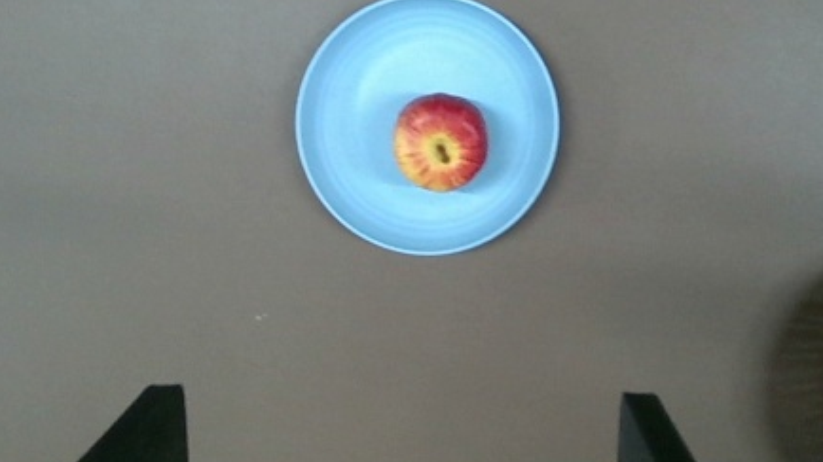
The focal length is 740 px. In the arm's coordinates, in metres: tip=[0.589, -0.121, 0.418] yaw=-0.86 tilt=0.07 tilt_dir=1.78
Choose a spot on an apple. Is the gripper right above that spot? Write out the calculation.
Apple: pixel (440, 129)
Spot straight below the gripper: (469, 208)
Error right in the image ≈ -0.017 m
Error up in the image ≈ 0.063 m
Image right, in the arm's axes = (cos(yaw), sin(yaw)) = (cos(-0.86), sin(-0.86)) = (0.652, -0.758)
Image up, in the arm's axes = (-sin(yaw), cos(yaw)) = (0.758, 0.652)
Move = error right × image right + error up × image up = -0.017 × (0.652, -0.758) + 0.063 × (0.758, 0.652) = (0.037, 0.054) m
Target = tip + move = (0.589, -0.121) + (0.037, 0.054) = (0.626, -0.067) m
Distance to move = √(0.037² + 0.054²) = 0.065 m
Lined up (within 0.02 m)? 0.065 ≥ 0.02, so no
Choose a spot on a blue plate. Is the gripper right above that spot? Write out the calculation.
Blue plate: pixel (408, 46)
Spot straight below the gripper: (469, 208)
Error right in the image ≈ -0.046 m
Error up in the image ≈ 0.126 m
Image right, in the arm's axes = (cos(yaw), sin(yaw)) = (cos(-0.86), sin(-0.86)) = (0.652, -0.758)
Image up, in the arm's axes = (-sin(yaw), cos(yaw)) = (0.758, 0.652)
Move = error right × image right + error up × image up = -0.046 × (0.652, -0.758) + 0.126 × (0.758, 0.652) = (0.066, 0.117) m
Target = tip + move = (0.589, -0.121) + (0.066, 0.117) = (0.655, -0.004) m
Distance to move = √(0.066² + 0.117²) = 0.134 m
Lined up (within 0.02 m)? 0.134 ≥ 0.02, so no
